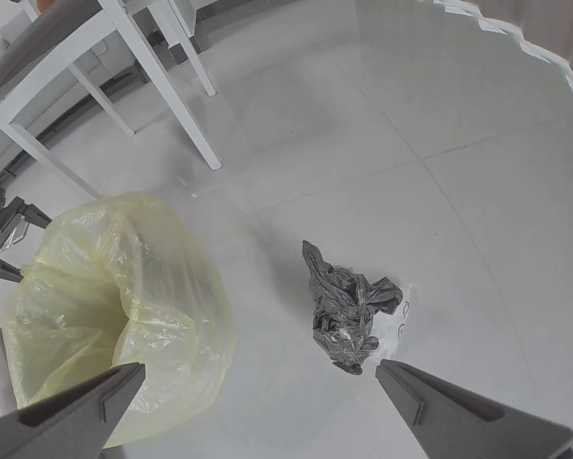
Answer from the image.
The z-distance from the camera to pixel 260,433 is 290 mm.
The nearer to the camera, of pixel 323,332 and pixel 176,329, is pixel 176,329.
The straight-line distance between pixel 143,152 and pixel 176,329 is 739 mm.
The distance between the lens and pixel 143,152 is 700 mm.
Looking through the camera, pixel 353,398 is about 292 mm away.
